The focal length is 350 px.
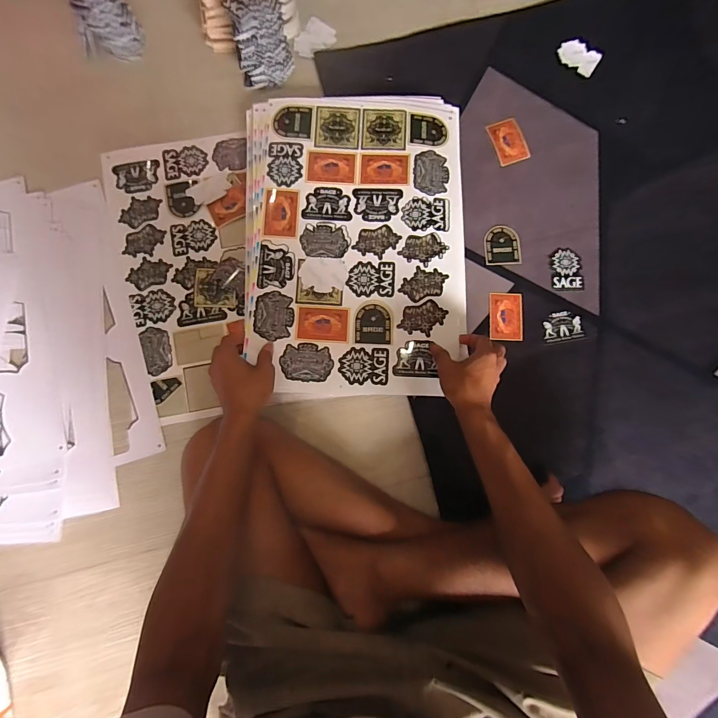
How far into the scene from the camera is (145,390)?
558 millimetres

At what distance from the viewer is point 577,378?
22.13 inches

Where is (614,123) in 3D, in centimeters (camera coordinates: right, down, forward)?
(45.3, -41.7, 61.7)

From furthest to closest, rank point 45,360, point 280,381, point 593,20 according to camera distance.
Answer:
point 593,20 > point 45,360 > point 280,381

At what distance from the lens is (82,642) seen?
526 millimetres

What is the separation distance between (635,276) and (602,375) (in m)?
0.17

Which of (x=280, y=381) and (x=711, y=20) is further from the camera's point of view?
(x=711, y=20)

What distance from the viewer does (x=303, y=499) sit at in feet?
1.50

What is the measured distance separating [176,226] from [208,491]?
452mm

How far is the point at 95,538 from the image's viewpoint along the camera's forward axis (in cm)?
53.7

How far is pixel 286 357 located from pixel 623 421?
534 mm

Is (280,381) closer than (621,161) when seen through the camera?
Yes

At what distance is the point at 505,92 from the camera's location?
0.61 meters

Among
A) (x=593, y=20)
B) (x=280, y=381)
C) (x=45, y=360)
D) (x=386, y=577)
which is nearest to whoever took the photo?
(x=386, y=577)

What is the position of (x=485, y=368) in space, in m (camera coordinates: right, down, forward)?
(0.161, 0.013, 0.441)

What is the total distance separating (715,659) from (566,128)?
34.02 inches

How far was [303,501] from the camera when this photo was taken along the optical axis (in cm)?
45.6

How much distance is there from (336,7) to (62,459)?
911 mm

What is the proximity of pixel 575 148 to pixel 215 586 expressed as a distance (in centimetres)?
83.5

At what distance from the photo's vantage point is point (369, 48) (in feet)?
2.07

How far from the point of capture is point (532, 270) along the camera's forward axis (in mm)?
590

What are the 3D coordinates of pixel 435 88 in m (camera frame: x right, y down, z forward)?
(0.137, -0.485, 0.622)

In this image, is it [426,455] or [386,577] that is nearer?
[386,577]
